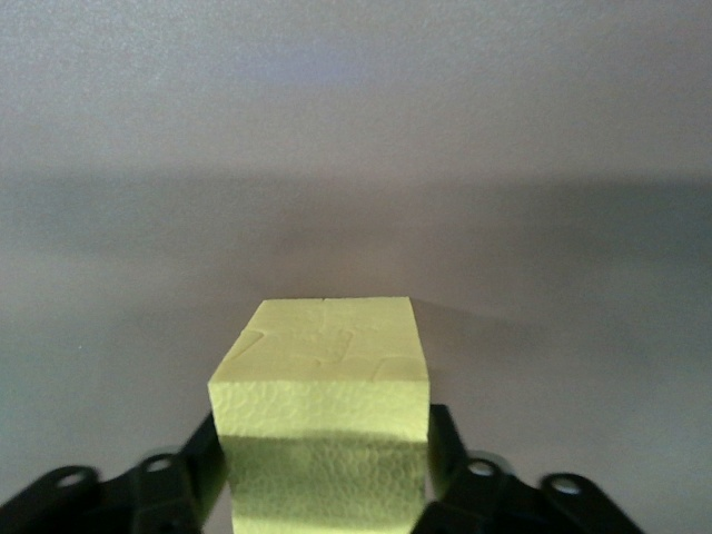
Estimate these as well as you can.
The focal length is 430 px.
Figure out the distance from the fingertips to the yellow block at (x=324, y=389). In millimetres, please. 59mm.
